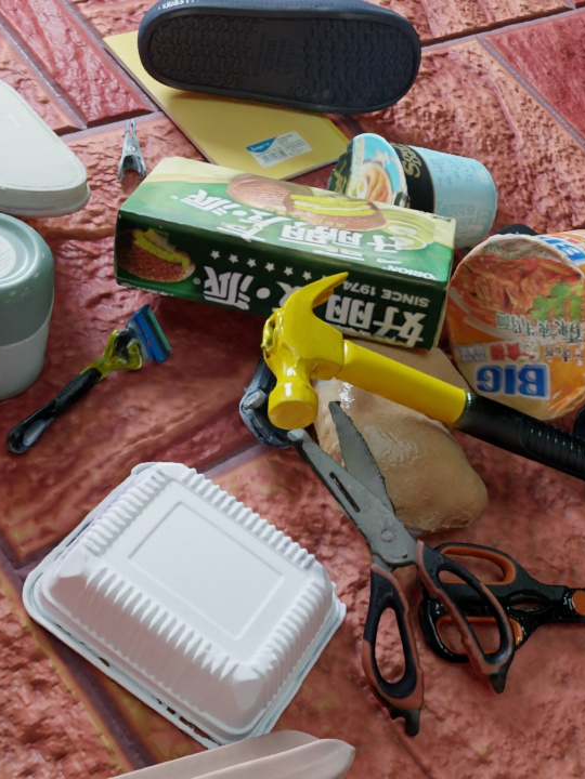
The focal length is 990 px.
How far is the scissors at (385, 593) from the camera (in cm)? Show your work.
Edges: (330, 404), (503, 682)
Real span parallel to the image plane ≈ 21.2 cm
Span in the image = √((503 - 330)² + (682 - 404)²) = 327 px
Distance = focal length · real span / span in the image = 990 · 21.2 / 327 = 64.2 cm
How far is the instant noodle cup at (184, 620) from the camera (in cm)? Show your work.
Edges: (82, 520), (302, 683)
Real span parallel to the image plane ≈ 16.8 cm
Span in the image = √((302 - 82)² + (683 - 520)²) = 274 px
Distance = focal length · real span / span in the image = 990 · 16.8 / 274 = 60.7 cm
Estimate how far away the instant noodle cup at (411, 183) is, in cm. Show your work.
Edges: (346, 149), (494, 218)
Real span parallel to the image plane ≈ 14.1 cm
Span in the image = √((494 - 346)² + (218 - 149)²) = 163 px
Distance = focal length · real span / span in the image = 990 · 14.1 / 163 = 85.6 cm
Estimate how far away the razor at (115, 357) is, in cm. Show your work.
Edges: (13, 453), (158, 321)
Real span parallel to the image plane ≈ 13.5 cm
Span in the image = √((158 - 13)² + (453 - 321)²) = 196 px
Distance = focal length · real span / span in the image = 990 · 13.5 / 196 = 68.2 cm
